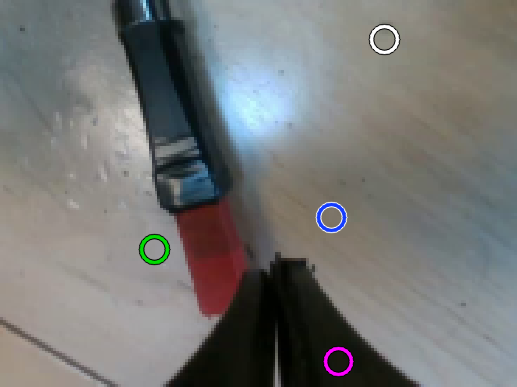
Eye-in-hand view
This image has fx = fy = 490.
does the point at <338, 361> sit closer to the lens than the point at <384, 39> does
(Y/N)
Y
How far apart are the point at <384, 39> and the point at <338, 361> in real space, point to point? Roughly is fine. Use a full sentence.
A straight line from the point at <384, 39> to the point at <338, 361> would be 16 cm long.
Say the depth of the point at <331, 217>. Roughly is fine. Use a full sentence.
The point at <331, 217> has a depth from the camera of 22 cm.
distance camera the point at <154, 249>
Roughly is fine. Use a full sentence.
The range from the camera to the point at <154, 249> is 23 cm.
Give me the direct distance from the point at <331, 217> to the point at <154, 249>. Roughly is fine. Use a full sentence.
From the point at <331, 217> to the point at <154, 249> it is 8 cm.
